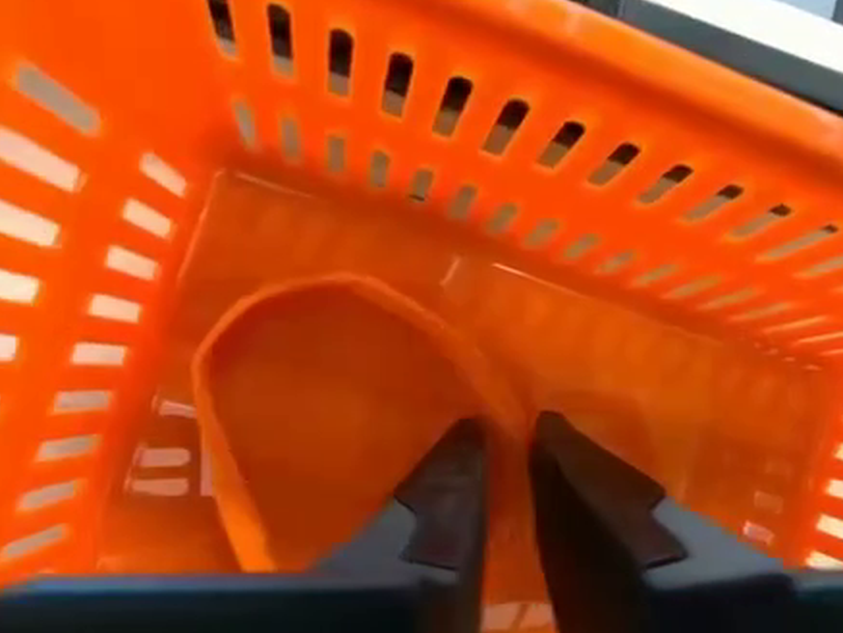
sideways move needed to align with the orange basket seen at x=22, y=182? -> Left: 5.8 cm
